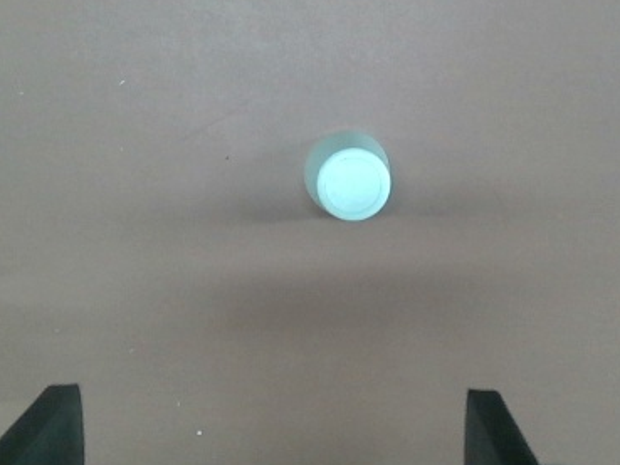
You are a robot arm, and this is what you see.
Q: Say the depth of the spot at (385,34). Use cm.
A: 55.1 centimetres
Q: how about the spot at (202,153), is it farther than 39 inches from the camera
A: No
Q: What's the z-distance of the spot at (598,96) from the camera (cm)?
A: 56.4 centimetres
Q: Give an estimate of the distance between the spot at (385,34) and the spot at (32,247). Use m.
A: 0.364 metres
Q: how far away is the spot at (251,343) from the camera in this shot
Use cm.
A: 60.6 centimetres
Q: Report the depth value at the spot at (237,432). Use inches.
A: 24.5 inches
